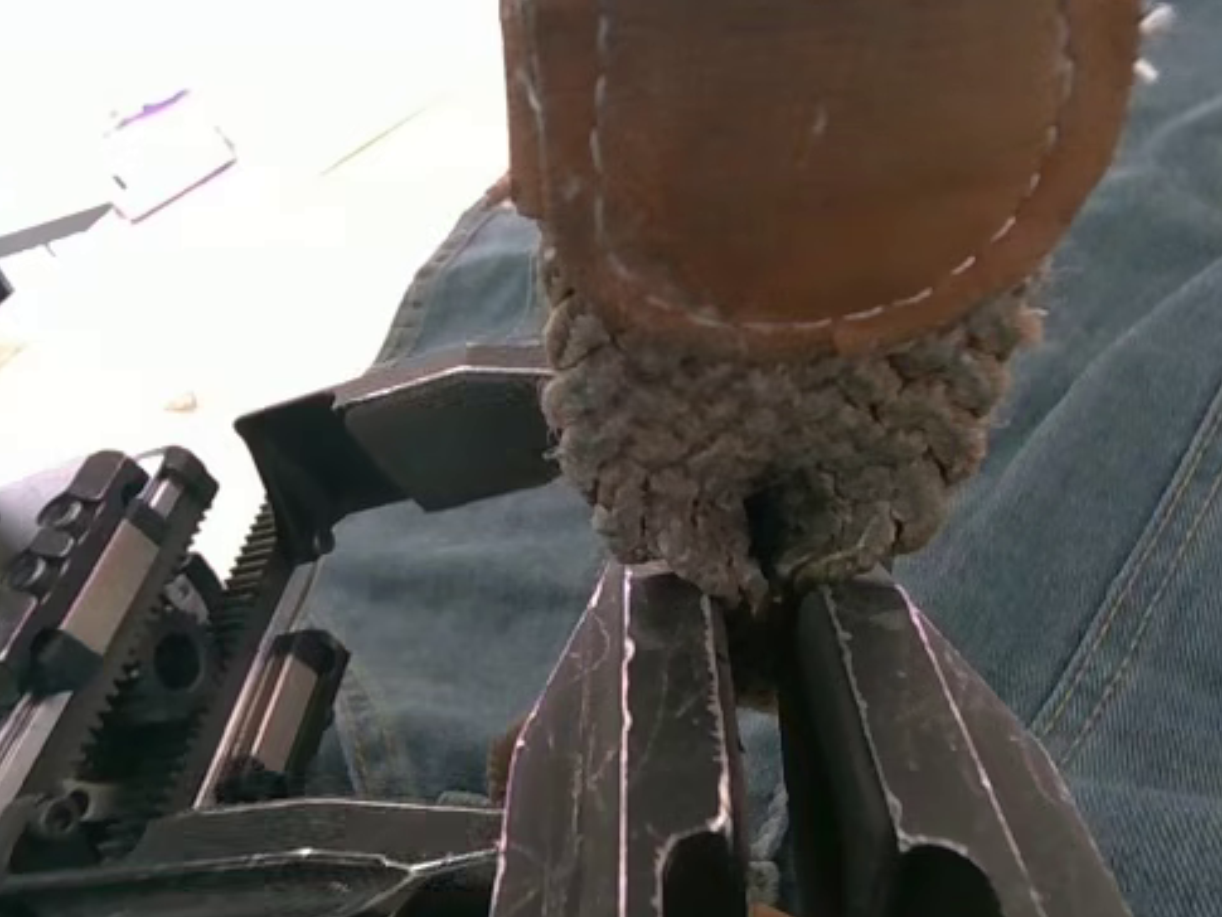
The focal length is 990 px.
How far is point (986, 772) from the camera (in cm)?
6.4
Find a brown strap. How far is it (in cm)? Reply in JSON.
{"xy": [822, 76], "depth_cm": 5.9}
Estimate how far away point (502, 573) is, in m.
0.294
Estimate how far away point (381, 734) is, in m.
0.253
